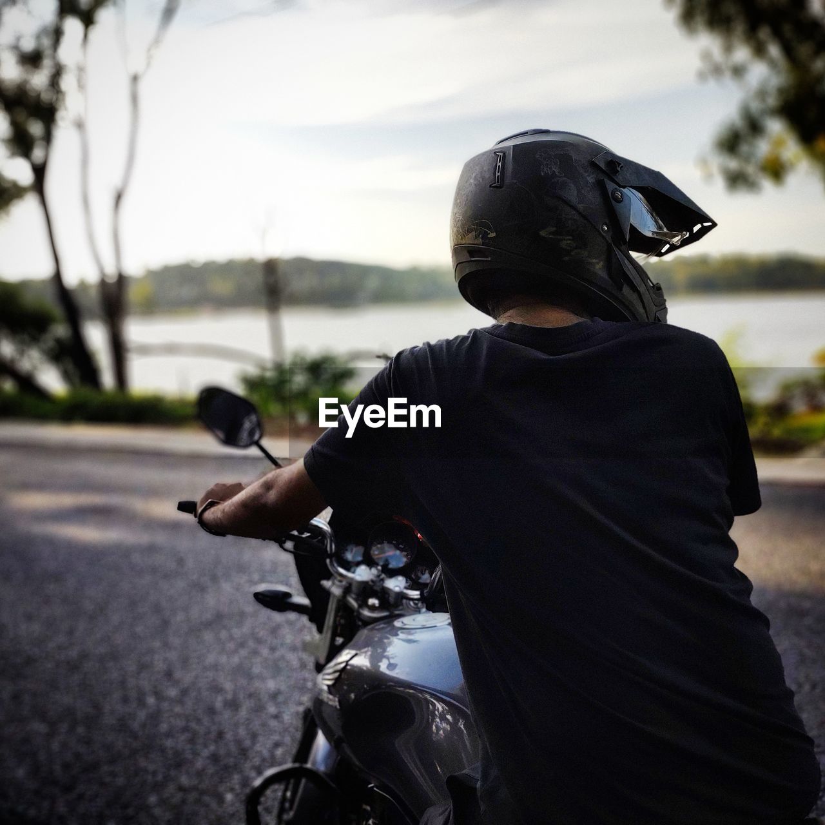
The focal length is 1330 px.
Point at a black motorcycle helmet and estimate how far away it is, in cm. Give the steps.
Position in the image: (567, 225)
Endpoints: (453, 211), (706, 232)
Size in pixels = sqrt((706 - 453)^2 + (232 - 211)^2) = 254 px
True size ≈ 35.8 cm
Depth = focal length * true size / size in pixels = 1330 * 35.8 / 254 = 187.5 cm
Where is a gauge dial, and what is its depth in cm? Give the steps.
Position in the image: (392, 545)
Endpoints: (370, 556), (415, 535)
Size in pixels = sqrt((415 - 370)^2 + (556 - 535)^2) = 50 px
True size ≈ 7.4 cm
Depth = focal length * true size / size in pixels = 1330 * 7.4 / 50 = 196.8 cm
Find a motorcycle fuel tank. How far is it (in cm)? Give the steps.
Position in the image: (401, 706)
Endpoints: (379, 623), (426, 807)
Size in pixels = sqrt((426 - 379)^2 + (807 - 623)^2) = 190 px
True size ≈ 27.8 cm
Depth = focal length * true size / size in pixels = 1330 * 27.8 / 190 = 194.6 cm
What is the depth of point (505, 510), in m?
1.635
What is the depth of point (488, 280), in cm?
190.8
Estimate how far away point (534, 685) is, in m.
1.604
